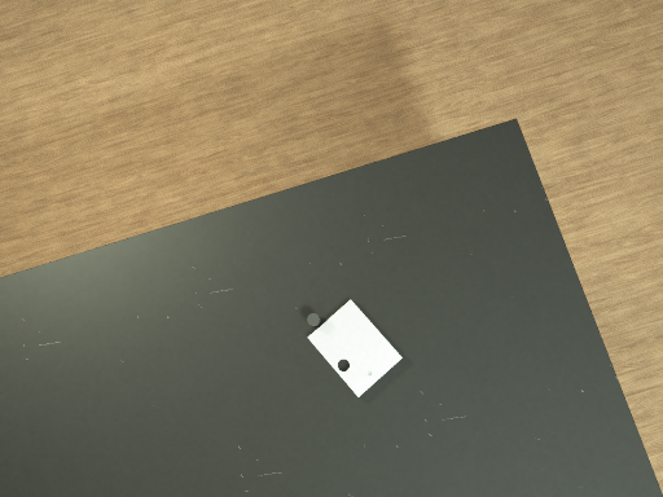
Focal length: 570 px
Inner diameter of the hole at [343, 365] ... 23 mm
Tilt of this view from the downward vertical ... 11°
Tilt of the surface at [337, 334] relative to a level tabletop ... 0°
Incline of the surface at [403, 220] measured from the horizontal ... 0°
